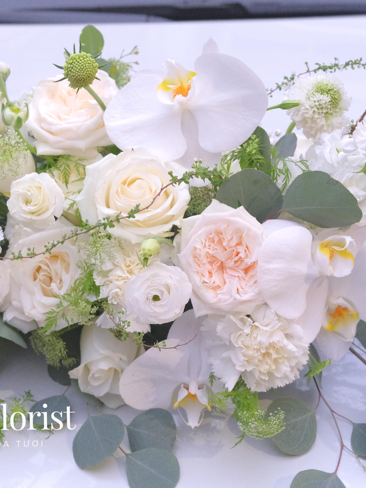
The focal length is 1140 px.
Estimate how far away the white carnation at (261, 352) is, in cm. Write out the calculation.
Edges: (205, 343), (308, 343)
Real size ≈ 7.5 cm
Size in pixels = 308 − 205 = 103 px
Depth = focal length × real size ÷ size in pixels = 1140 × 7.5 ÷ 103 = 83.0 cm
